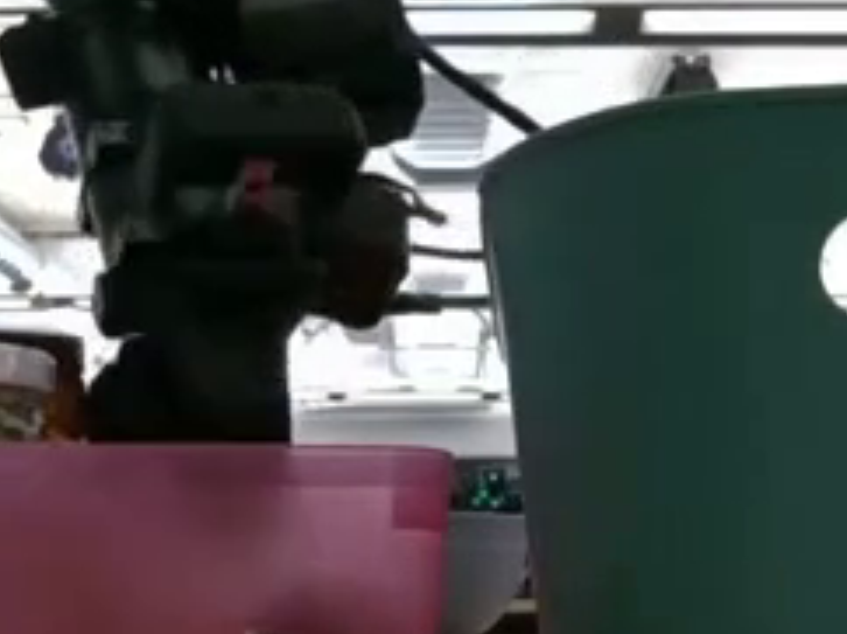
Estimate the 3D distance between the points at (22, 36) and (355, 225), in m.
0.144
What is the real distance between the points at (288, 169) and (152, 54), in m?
0.093
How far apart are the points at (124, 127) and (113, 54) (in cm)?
3.5
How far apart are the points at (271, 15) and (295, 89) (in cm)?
10.5
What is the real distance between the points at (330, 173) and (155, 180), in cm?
5.5
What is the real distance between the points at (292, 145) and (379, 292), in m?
0.114
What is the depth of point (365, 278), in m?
0.422
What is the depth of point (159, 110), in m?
0.311
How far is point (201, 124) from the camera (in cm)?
30.9
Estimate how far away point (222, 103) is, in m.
0.316
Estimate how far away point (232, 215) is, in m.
0.349
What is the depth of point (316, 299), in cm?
43.4
